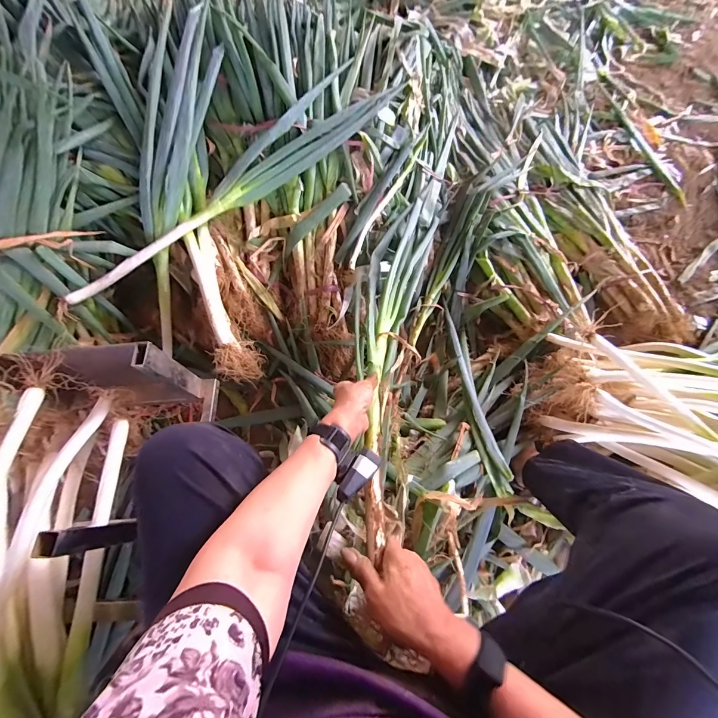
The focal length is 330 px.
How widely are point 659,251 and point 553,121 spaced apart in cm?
58.1

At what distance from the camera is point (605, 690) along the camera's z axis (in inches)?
12.03

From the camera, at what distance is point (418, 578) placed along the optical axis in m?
0.351

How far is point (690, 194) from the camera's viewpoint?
107.1 centimetres

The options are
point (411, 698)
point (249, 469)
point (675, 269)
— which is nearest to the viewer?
point (411, 698)

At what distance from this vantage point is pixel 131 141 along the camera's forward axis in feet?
2.344

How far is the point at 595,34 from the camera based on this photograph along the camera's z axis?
133.6 centimetres

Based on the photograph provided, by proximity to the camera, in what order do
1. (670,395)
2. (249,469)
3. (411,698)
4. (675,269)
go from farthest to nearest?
(675,269) → (670,395) → (249,469) → (411,698)

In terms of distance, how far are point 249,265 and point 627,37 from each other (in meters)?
1.853

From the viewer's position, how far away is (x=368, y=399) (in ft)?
1.585

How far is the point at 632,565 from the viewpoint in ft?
1.101

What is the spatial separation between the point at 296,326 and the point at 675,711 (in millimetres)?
780

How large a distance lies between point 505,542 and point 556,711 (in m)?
0.427

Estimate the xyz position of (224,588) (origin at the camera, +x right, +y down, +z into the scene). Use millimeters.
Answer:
(-100, 171, 247)

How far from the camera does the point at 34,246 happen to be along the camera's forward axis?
58.9 cm

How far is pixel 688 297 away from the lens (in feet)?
2.989

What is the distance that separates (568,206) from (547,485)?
0.810 m

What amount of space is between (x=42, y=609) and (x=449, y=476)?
648 mm

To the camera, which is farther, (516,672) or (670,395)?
(670,395)

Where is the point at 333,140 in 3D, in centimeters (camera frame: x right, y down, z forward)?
(-6.2, -52.6, 79.7)

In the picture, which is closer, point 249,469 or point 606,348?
point 249,469

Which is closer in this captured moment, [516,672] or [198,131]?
[516,672]

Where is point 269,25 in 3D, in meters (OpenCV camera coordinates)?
(-0.211, -0.784, 0.779)
